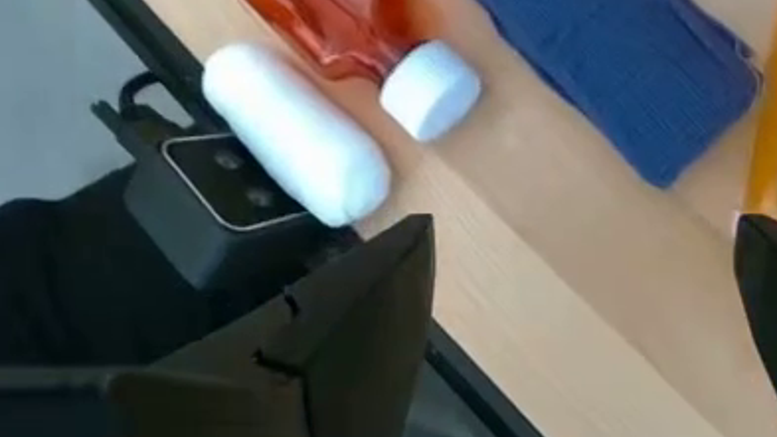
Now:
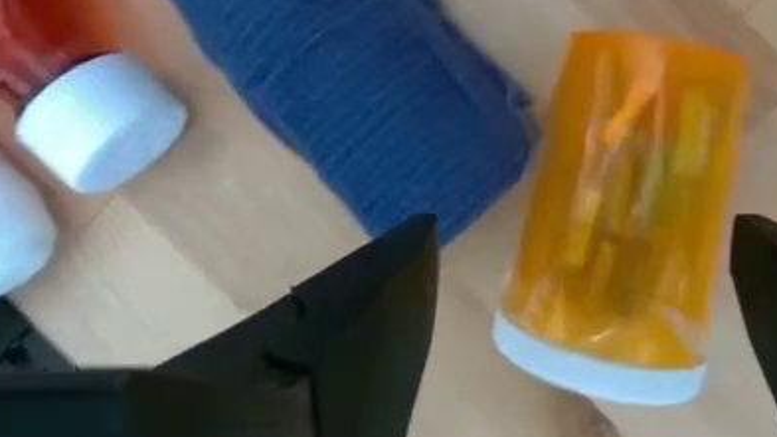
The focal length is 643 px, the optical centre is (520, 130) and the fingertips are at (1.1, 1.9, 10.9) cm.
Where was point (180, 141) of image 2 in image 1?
[476, 106]
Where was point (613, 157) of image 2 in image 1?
out of view
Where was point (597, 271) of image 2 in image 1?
out of view
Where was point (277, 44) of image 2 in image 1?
[563, 15]
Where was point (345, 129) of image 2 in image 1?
[612, 74]
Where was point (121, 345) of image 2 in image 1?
[441, 254]
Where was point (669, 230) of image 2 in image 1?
out of view
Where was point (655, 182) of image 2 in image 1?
out of view
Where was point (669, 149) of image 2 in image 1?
out of view
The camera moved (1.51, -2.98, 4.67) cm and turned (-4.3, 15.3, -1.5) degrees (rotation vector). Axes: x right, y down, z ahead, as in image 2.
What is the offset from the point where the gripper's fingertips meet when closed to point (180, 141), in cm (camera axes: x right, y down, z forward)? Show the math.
Same point in image 1: (476, 106)
Lens distortion: small
Without the rotation = (476, 106) rotated by (4.3, -15.3, 1.5) degrees = (296, 51)
Disparity in x = 296 - 180 = 116 px
Pixels from centre = 296 - 520 = -224 px
Depth = (focal length * move right - pixels from centre * move ahead) / disparity = (643 * 1.51 - (-224) * 4.67) / 116 = (970.93 - (-1046.08)) / 116 = 2017.01 / 116 = 17.4 cm
Right of the camera = (x - centre x) * depth / focal length = (180 - 520) * 17.4 / 643 = -9.2 cm
Down from the camera = (y - centre y) * depth / focal length = (141 - 130) * 17.4 / 643 = 0.3 cm
Offset = (right, down, depth) - fingertips = (-9.2, 0.3, 17.4) - (1.1, 1.9, 10.9) = (-10.3, -1.6, 6.5) cm
Between the fingers? no
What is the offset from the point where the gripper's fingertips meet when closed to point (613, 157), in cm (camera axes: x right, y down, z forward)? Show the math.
Same point in image 1: out of view, so can't triangulate
Depth ~ 13.3 cm
Right of the camera = (x - centre x) * depth / focal length = (613 - 520) * 13.3 / 643 = 1.9 cm
Down from the camera = (y - centre y) * depth / focal length = (157 - 130) * 13.3 / 643 = 0.6 cm
Offset = (right, down, depth) - fingertips = (1.9, 0.6, 13.3) - (1.1, 1.9, 10.9) = (0.8, -1.3, 2.4) cm
Between the fingers? no
